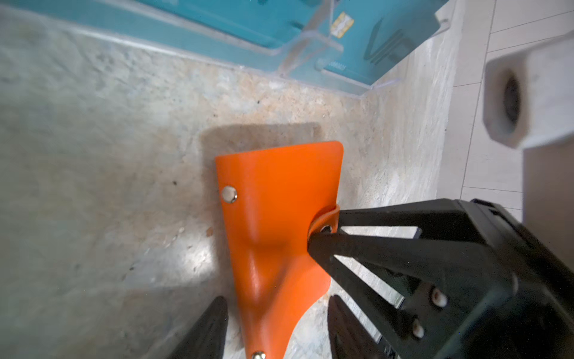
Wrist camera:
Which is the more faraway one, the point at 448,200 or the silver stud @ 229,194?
The point at 448,200.

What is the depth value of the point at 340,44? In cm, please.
9.7cm.

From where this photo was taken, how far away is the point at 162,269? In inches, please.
3.0in.

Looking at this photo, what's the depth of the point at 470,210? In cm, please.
10.9cm.

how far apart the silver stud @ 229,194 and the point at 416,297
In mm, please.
102mm.

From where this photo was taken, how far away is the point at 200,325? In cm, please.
7.4cm.

